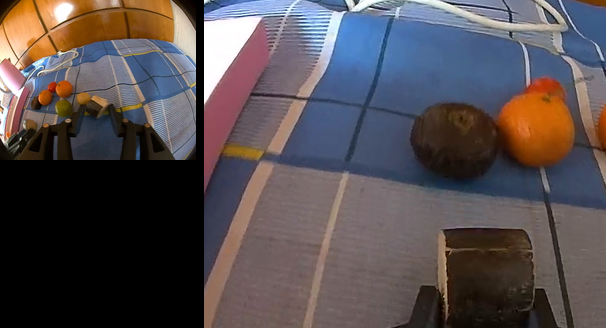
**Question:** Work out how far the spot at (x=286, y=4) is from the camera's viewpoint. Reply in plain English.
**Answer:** The depth is 25.8cm.

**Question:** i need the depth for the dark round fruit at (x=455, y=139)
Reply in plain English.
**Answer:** About 15.9cm from the camera.

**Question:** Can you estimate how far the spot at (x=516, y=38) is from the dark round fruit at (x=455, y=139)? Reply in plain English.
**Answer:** Somewhere around 15.2cm.

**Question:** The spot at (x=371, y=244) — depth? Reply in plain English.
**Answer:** It's roughly 13.8cm from the lens.

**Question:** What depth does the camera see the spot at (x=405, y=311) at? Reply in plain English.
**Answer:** I'd estimate 11.9cm.

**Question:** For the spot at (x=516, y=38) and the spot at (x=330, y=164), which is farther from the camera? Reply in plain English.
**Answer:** The spot at (x=516, y=38) is the farther one.

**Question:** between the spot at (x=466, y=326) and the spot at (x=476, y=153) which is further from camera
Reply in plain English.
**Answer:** It would be the spot at (x=476, y=153).

